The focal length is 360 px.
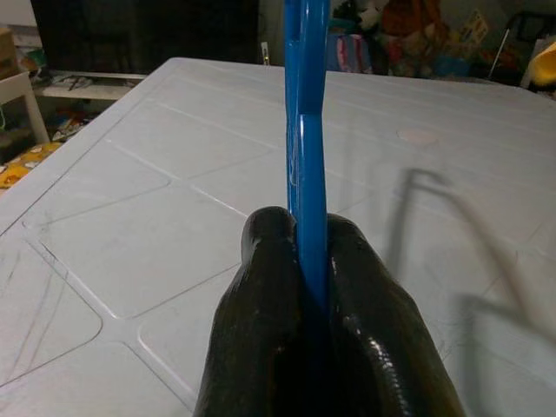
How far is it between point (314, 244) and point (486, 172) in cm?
34.3

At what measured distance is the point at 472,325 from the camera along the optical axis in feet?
0.60

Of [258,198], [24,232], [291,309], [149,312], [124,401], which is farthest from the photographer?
[258,198]

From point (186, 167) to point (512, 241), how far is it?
25.9 centimetres

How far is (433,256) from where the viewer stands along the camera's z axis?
0.23 meters

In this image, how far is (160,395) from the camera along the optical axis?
0.14 m

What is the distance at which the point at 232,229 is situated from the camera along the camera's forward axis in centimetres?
23.7

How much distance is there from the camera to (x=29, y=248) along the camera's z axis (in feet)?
0.67

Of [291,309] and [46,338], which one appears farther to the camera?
[46,338]

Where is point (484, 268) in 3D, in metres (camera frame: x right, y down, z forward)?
(0.127, 0.038, 0.222)

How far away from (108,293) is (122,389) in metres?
0.06

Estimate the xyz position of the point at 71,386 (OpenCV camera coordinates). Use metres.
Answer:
(-0.083, 0.070, 0.140)

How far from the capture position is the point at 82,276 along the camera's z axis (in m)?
0.19

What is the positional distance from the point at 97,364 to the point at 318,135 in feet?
0.45

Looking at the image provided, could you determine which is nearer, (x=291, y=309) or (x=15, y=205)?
(x=291, y=309)

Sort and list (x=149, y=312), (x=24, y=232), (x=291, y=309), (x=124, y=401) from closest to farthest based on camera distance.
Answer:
(x=291, y=309) < (x=124, y=401) < (x=149, y=312) < (x=24, y=232)

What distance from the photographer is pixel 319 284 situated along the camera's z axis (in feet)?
0.23

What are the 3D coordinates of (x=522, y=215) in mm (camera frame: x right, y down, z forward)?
(193, 5, 284)

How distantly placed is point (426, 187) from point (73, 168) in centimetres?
29.8

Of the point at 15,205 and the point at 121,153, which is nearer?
the point at 15,205

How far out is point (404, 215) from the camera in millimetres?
267

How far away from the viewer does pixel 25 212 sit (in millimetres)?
234

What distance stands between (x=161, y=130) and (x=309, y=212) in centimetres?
33.7
